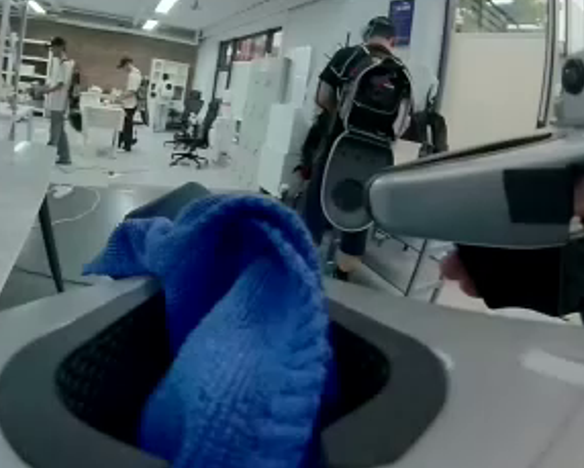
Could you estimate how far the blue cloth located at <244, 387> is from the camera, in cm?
Maybe 7.7 cm.

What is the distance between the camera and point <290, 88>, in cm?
Estimated at 320.6 cm.

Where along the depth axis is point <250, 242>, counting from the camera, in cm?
I'd estimate 9.9 cm.

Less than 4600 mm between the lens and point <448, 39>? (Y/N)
Y

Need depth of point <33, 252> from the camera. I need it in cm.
It's roughly 134.6 cm from the lens.

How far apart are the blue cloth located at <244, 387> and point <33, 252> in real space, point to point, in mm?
About 1852 mm apart.

